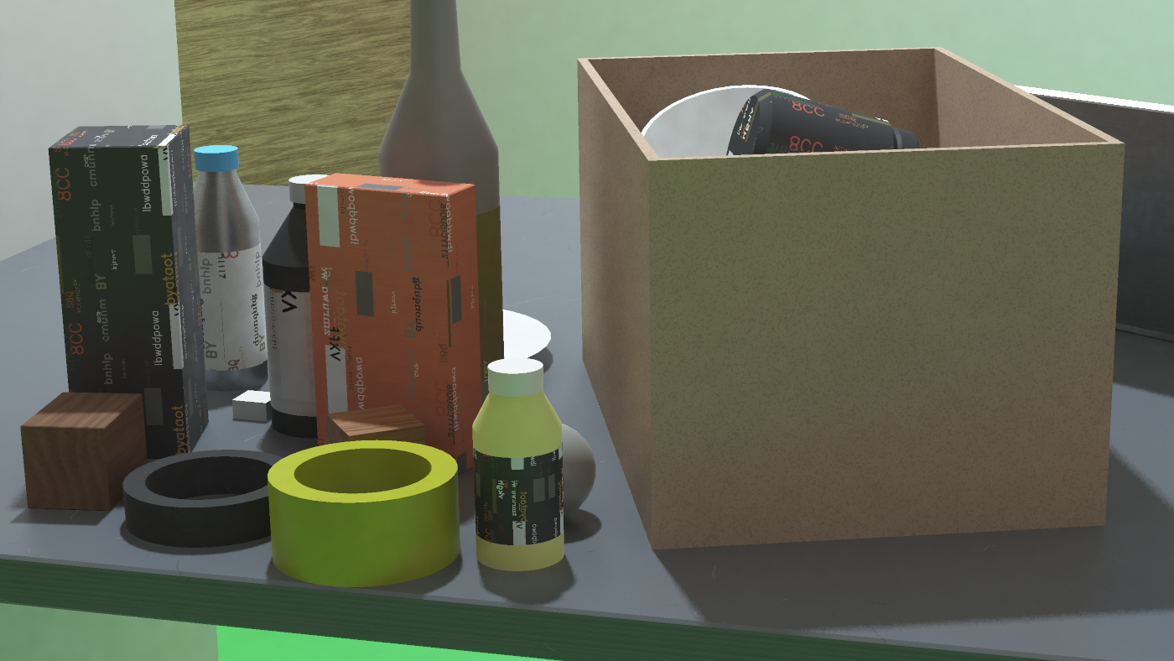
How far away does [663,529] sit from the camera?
46.97 inches

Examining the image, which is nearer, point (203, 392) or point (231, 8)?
point (203, 392)

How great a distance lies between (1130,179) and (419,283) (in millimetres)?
519

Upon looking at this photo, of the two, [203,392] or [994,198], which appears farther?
[203,392]

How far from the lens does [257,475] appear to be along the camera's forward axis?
1.285 metres

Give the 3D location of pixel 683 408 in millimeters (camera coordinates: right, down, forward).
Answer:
(53, 42, 1175)

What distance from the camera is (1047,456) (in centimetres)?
120.5

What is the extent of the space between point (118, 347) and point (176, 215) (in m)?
0.090

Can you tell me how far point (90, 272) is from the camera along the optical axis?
4.357 ft

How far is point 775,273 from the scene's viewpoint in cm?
116.0

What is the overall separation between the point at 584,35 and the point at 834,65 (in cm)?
380.5

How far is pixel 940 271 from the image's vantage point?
117.0 cm

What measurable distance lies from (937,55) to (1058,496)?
415 mm

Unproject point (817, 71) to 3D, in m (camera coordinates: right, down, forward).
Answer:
(0.162, -0.183, 1.514)

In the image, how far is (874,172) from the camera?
1.151 m

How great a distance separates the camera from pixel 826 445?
119.0cm

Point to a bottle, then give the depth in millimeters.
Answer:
(229, 273), 1479 millimeters

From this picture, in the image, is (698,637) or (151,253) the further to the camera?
(151,253)
